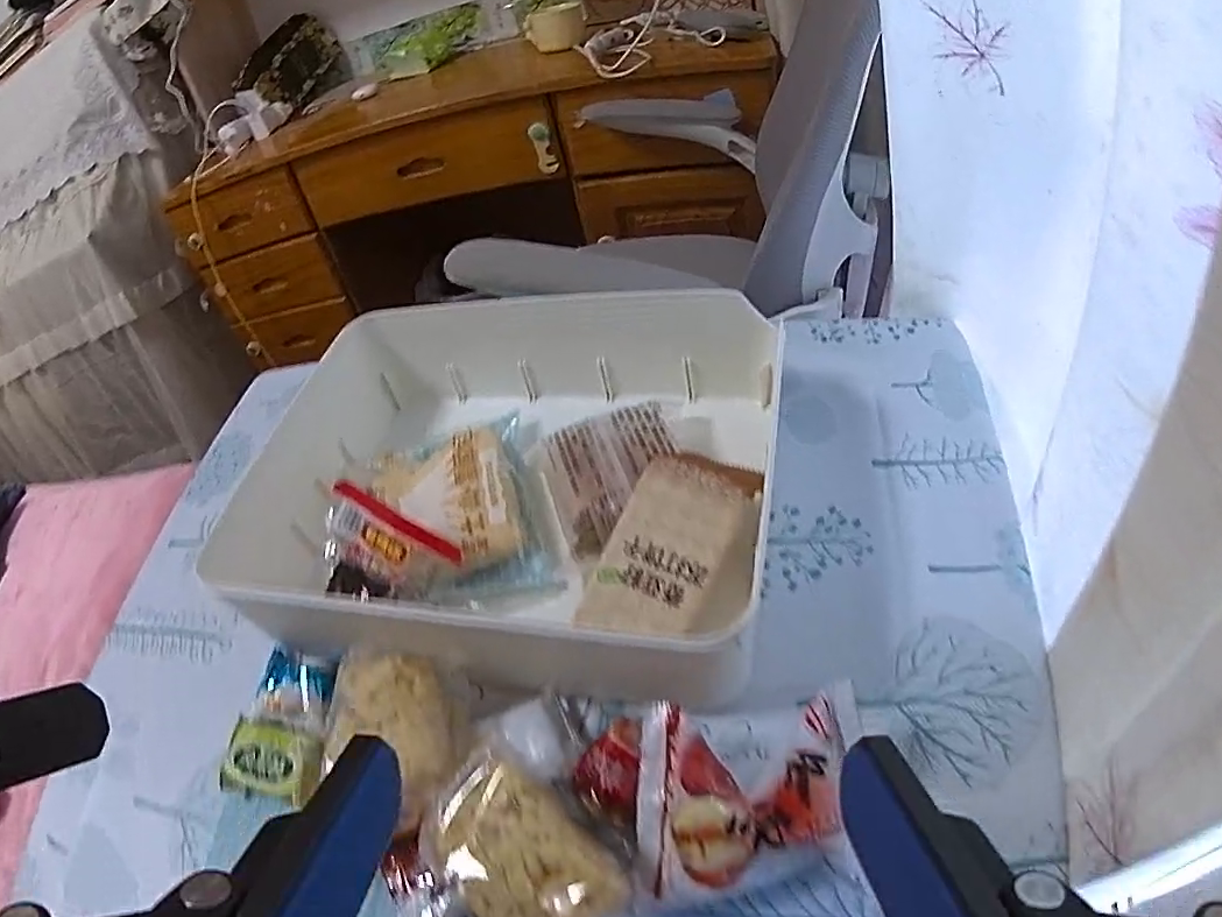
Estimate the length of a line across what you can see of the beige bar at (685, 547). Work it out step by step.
Real size ≈ 7.5 cm
Edge pixels: (609, 538), (755, 556)
Size in the image = √((755 − 609)² + (556 − 538)²) = 147 px
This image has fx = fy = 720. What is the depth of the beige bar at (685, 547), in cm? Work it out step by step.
Depth = focal length × real size / size in the image = 720 × 7.5 / 147 = 36.7 cm
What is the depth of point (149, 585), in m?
0.49
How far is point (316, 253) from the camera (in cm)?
116.6
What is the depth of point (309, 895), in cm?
7.9
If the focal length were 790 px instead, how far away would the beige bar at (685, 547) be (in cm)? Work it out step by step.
Depth = focal length × real size / size in the image = 790 × 7.5 / 147 = 40.3 cm
